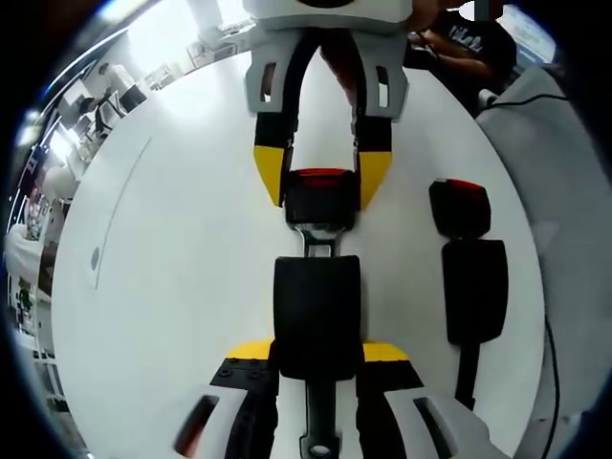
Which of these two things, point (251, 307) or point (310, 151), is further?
point (310, 151)

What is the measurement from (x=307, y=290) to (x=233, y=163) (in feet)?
0.484

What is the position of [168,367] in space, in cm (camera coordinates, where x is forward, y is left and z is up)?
(11.3, 12.5, -10.6)

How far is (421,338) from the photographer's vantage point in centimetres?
11.4

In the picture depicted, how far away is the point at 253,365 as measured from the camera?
7.3cm

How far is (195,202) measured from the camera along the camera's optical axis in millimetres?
163

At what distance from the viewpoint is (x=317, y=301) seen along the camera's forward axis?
0.322ft

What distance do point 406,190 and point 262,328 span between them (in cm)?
15.2

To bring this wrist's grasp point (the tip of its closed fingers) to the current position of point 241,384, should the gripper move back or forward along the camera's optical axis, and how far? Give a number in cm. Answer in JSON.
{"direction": "back", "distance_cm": 5.6}

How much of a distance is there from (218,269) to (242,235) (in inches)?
1.25

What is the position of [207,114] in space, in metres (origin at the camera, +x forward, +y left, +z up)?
(0.219, 0.158, 0.188)

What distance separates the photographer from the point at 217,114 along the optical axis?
0.704 ft

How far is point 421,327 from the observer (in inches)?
4.59

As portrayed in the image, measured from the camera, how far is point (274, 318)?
0.322 ft

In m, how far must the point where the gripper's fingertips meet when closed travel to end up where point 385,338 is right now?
0.042

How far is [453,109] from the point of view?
199 millimetres

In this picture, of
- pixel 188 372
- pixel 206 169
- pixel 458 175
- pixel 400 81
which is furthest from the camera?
pixel 206 169

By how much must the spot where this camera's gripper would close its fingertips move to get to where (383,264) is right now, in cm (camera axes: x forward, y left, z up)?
(1.8, -4.3, 4.4)

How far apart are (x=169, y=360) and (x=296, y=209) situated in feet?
0.538

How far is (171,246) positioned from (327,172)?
0.149m

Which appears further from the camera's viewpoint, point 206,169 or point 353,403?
point 206,169

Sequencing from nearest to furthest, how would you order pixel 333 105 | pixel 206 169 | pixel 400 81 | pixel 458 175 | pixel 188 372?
1. pixel 400 81
2. pixel 188 372
3. pixel 458 175
4. pixel 206 169
5. pixel 333 105

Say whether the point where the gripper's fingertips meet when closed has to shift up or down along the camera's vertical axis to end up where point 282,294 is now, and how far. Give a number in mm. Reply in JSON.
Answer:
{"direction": "up", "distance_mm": 33}

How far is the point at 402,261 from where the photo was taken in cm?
13.3

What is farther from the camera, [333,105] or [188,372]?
[333,105]

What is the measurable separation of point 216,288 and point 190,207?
8.4 centimetres

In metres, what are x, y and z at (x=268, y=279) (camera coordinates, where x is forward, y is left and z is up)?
(0.135, 0.033, -0.025)
